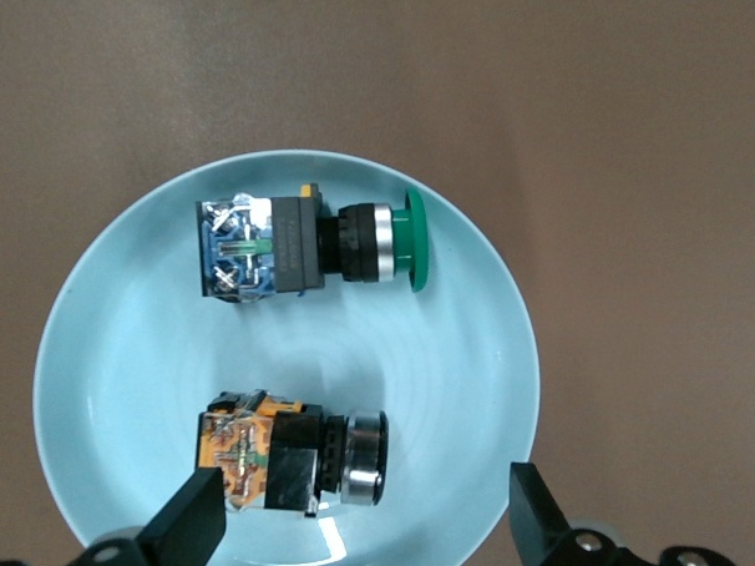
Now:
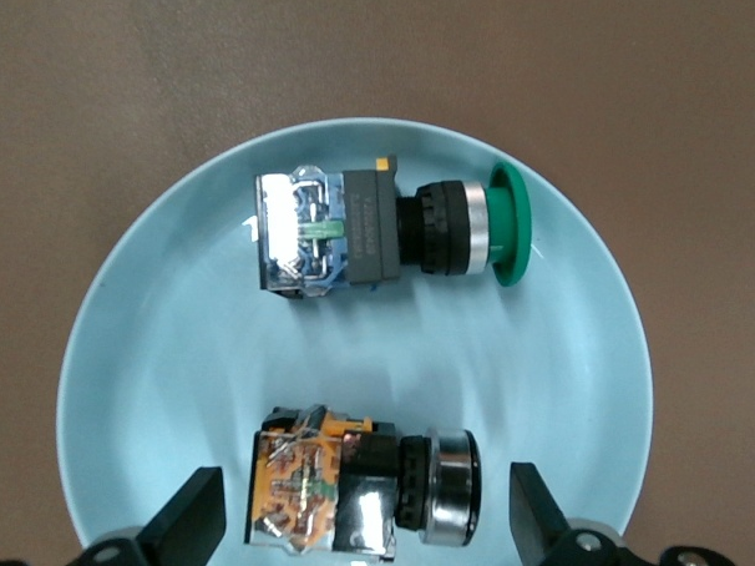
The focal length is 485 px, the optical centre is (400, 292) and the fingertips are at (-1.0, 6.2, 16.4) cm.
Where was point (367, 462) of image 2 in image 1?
[293, 437]
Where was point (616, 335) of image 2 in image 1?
[511, 333]
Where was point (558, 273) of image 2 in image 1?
[464, 279]
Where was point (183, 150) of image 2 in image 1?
[140, 171]
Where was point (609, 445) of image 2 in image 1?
[507, 424]
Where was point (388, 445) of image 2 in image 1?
[312, 424]
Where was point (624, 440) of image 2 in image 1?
[518, 419]
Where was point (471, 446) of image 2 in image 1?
[381, 424]
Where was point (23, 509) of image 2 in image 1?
[5, 477]
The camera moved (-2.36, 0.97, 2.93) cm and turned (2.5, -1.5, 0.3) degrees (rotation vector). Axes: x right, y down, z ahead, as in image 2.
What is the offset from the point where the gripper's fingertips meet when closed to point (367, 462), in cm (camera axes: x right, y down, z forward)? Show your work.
Same point in image 1: (293, 437)
Lens distortion: small
Corrected for the turn = (293, 437) rotated by (-2.5, 1.5, -0.3) degrees = (306, 460)
Disparity in x = 306 - 367 = -61 px
Pixels from centre = 306 - 400 = -94 px
Depth = (focal length * move right - pixels from centre * move ahead) / disparity = (485 * (-2.36) - (-94) * 2.93) / (-61) = (-1144.6 - (-275.42)) / (-61) = -869.18 / (-61) = 14.2 cm
Right of the camera = (x - centre x) * depth / focal length = (367 - 400) * 14.2 / 485 = -1.0 cm
Down from the camera = (y - centre y) * depth / focal length = (462 - 292) * 14.2 / 485 = 5.0 cm
From the fingertips = (right, down, depth) - fingertips = (-1.0, 5.0, 14.2) - (-1.0, 6.2, 16.4) = (0.0, -1.2, -2.2) cm
Between the fingers? maybe
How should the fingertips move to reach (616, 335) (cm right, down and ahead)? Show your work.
Same point in image 1: (511, 333)
Lens distortion: small
Corrected for the turn = (511, 333) rotated by (-2.5, 1.5, -0.3) degrees = (525, 354)
Disparity in x = 525 - 616 = -91 px
Pixels from centre = 525 - 400 = 125 px
Depth = (focal length * move right - pixels from centre * move ahead) / disparity = (485 * (-2.36) - 125 * 2.93) / (-91) = (-1144.6 - 366.25) / (-91) = -1510.85 / (-91) = 16.6 cm
Right of the camera = (x - centre x) * depth / focal length = (616 - 400) * 16.6 / 485 = 7.4 cm
Down from the camera = (y - centre y) * depth / focal length = (335 - 292) * 16.6 / 485 = 1.5 cm
From the fingertips = (right, down, depth) - fingertips = (7.4, 1.5, 16.6) - (-1.0, 6.2, 16.4) = (8.4, -4.7, 0.2) cm
Between the fingers? no
